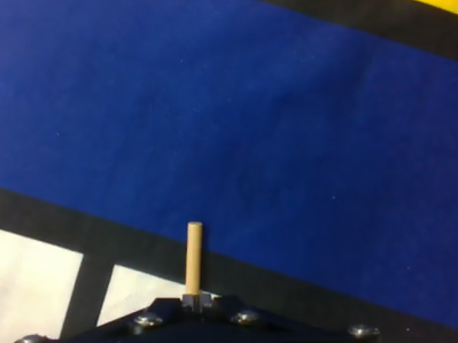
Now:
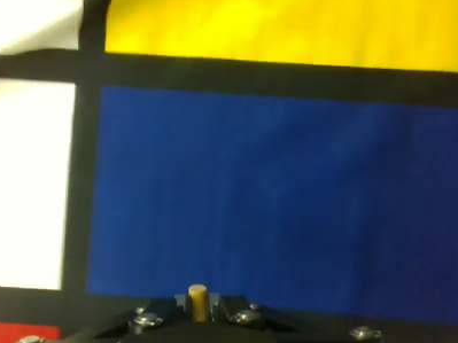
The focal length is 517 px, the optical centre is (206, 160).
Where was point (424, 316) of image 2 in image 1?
[323, 279]
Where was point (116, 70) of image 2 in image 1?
out of view
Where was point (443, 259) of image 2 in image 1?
[361, 223]
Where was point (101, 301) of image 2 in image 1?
out of view
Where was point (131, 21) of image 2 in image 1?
out of view
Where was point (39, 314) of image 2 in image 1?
out of view
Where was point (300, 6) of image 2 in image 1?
out of view
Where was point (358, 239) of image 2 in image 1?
[273, 179]
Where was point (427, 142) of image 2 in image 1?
[382, 86]
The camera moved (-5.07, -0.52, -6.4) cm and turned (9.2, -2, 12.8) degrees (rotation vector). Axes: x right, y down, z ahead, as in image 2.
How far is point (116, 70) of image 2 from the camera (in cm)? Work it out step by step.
Same point in image 1: out of view, so can't triangulate
Depth ≈ 39.9 cm
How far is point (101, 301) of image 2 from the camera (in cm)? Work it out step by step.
Same point in image 1: out of view, so can't triangulate
Depth ≈ 38.7 cm
